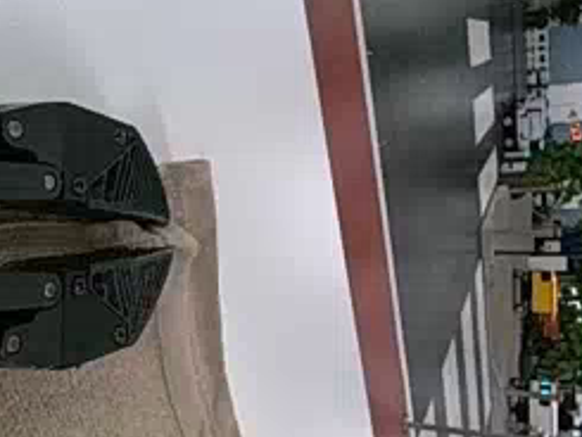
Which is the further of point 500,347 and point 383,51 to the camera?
point 500,347

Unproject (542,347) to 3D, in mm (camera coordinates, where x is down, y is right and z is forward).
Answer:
(2633, 5117, 9894)

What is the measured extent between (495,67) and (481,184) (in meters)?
2.535

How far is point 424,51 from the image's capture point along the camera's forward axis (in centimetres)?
407.8

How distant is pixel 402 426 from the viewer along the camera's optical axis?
3.335 m

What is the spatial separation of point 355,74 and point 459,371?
340.7cm

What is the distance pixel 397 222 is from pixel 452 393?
7.198 feet

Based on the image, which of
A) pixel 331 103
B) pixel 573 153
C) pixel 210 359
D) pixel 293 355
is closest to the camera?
pixel 210 359

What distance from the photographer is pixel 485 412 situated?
20.365 ft

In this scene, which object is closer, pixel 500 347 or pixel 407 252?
pixel 407 252

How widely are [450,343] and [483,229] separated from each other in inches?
86.84

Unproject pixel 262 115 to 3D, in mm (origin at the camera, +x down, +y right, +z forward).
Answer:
(-68, -18, 345)

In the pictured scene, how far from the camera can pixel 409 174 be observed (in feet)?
11.971

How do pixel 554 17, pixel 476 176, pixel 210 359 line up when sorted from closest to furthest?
pixel 210 359
pixel 476 176
pixel 554 17

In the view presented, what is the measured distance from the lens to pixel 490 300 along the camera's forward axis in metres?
6.639

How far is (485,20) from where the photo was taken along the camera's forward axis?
7.118m

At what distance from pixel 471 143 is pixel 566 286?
23.498ft

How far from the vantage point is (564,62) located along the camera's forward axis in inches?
525.79

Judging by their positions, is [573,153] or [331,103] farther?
[573,153]

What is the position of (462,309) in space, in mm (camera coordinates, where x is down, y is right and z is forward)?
(953, 1784, 5181)

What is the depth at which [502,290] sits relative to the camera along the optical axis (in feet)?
25.257

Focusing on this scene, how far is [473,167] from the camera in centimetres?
598.1

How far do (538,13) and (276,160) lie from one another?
1512.6 cm
